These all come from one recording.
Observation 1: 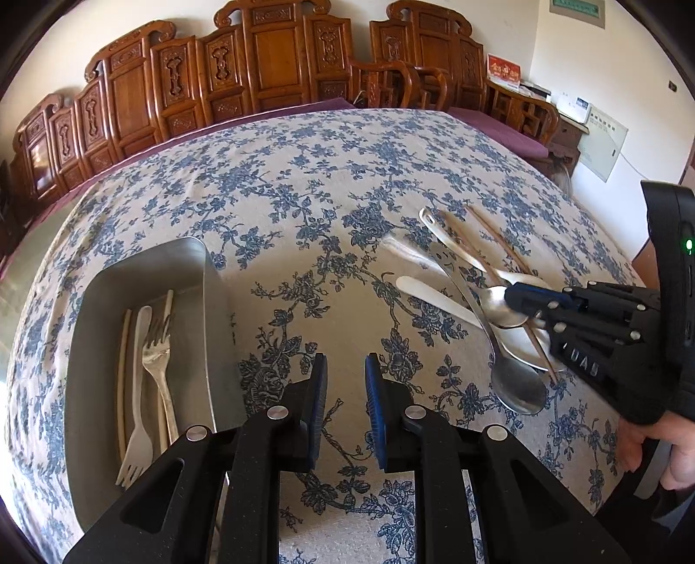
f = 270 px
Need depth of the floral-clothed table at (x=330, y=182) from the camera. 307 millimetres
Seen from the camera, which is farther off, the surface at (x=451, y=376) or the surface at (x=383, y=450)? the surface at (x=451, y=376)
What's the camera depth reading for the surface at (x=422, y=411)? 76 millimetres
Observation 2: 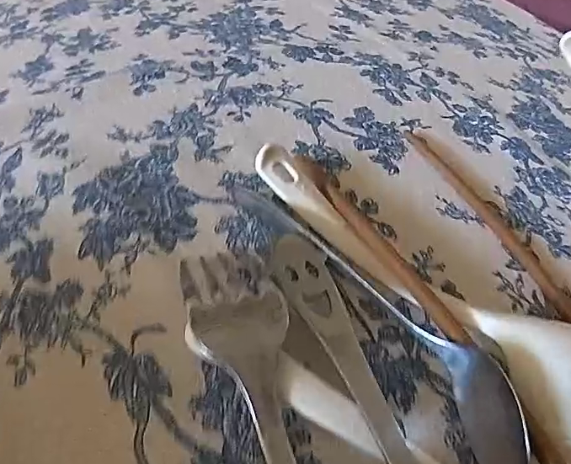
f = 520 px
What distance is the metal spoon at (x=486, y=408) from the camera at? 123 millimetres
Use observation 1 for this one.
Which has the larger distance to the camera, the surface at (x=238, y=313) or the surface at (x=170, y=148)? the surface at (x=170, y=148)
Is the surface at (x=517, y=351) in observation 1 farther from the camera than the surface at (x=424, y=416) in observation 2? yes
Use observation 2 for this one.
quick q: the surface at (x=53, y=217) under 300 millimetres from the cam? yes
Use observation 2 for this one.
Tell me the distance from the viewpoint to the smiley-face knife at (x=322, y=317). 150 millimetres
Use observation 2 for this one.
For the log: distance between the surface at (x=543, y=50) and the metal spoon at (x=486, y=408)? 370 millimetres
